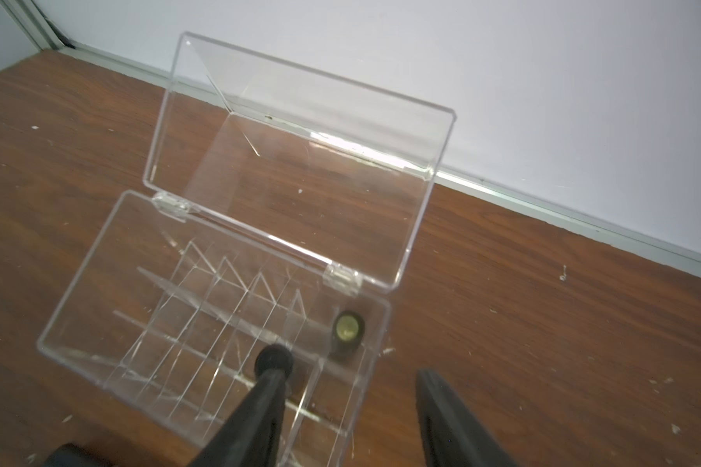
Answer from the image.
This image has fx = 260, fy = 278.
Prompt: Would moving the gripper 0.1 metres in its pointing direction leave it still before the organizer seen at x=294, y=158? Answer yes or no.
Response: Yes.

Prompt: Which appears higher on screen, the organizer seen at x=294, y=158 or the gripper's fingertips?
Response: The organizer seen at x=294, y=158.

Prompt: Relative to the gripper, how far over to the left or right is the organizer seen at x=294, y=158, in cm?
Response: 6.1 left

